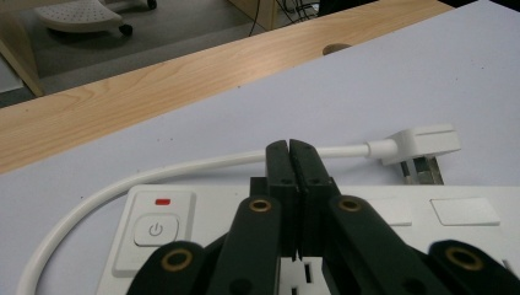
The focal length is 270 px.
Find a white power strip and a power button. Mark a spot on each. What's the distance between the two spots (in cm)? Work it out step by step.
White power strip: pixel (469, 214), depth ≈ 12.8 cm
Power button: pixel (156, 225), depth ≈ 11.5 cm
Gap in the image plane ≈ 14.7 cm
Depth gap = 12.8 − 11.5 = 1.3 cm
Distance = √(gap in the image plane² + depth gap²) = √(14.7² + 1.3²) = 14.8 cm
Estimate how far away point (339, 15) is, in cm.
36.1
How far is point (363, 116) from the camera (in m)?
0.205
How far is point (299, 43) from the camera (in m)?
0.311
